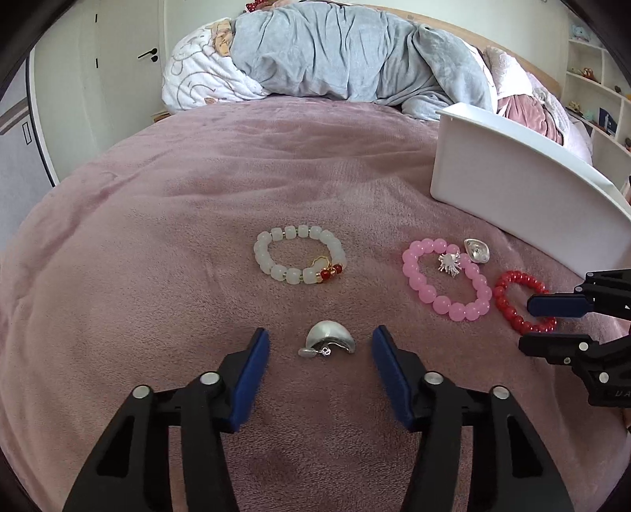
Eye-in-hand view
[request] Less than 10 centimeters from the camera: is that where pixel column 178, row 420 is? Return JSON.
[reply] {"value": true}
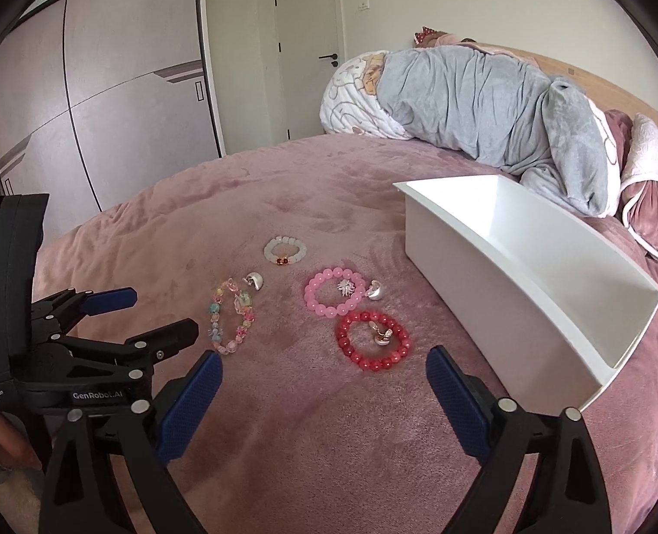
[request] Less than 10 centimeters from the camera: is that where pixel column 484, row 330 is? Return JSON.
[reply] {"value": false}
